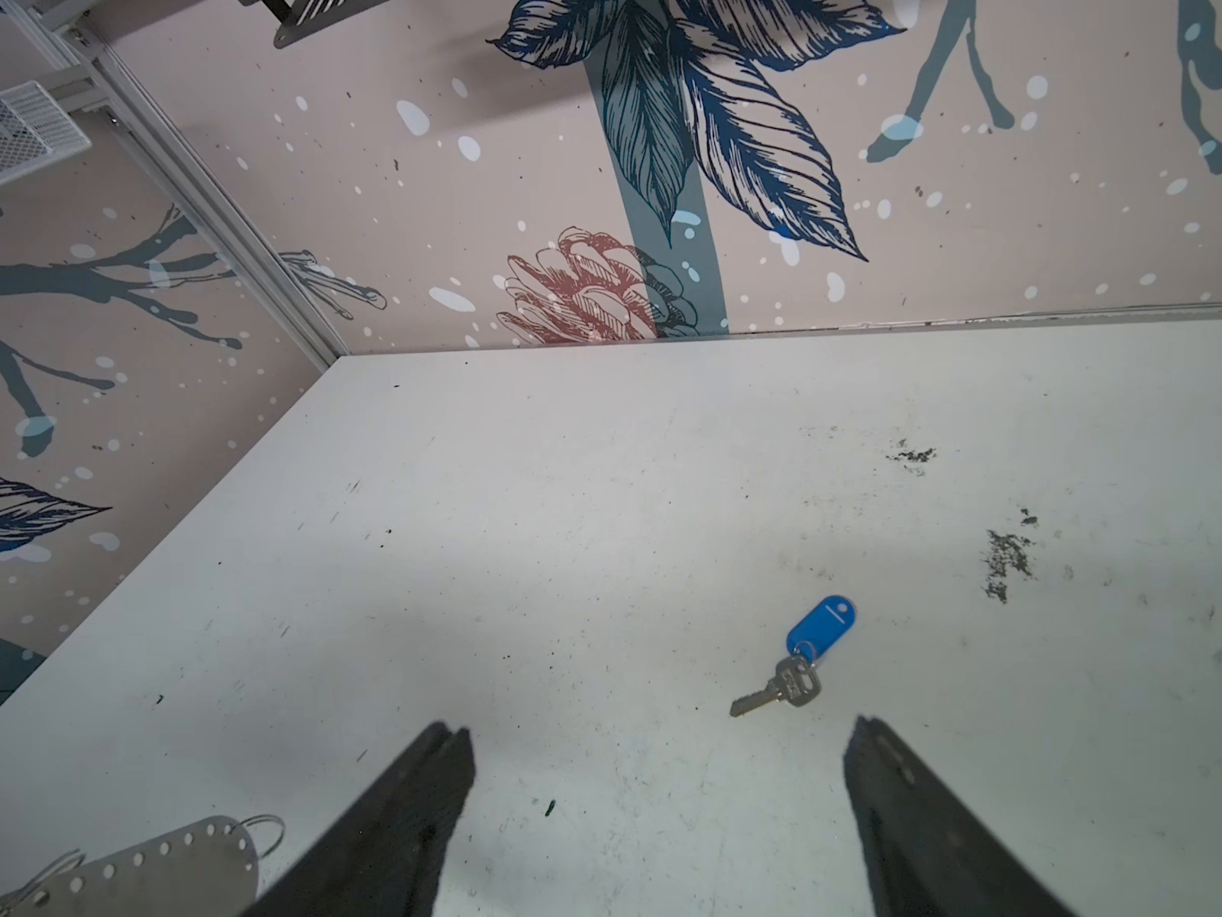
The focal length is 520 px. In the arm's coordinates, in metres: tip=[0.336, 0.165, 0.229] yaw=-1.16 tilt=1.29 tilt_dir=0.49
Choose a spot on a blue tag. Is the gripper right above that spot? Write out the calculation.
Blue tag: pixel (829, 619)
Going straight down, the gripper lands at: (781, 913)
Offset right in the image ≈ 0.054 m
Offset up in the image ≈ 0.129 m
Image right, in the arm's axes = (cos(yaw), sin(yaw)) = (cos(-1.16), sin(-1.16)) = (0.399, -0.917)
Image up, in the arm's axes = (-sin(yaw), cos(yaw)) = (0.917, 0.399)
Move = offset right · image right + offset up · image up = 0.054 · (0.399, -0.917) + 0.129 · (0.917, 0.399) = (0.140, 0.002) m
Target = tip + move = (0.336, 0.165) + (0.140, 0.002) = (0.476, 0.167) m
Length of the move = √(0.140² + 0.002²) = 0.140 m
Lined up (within 0.02 m)? 0.140 ≥ 0.02, so no
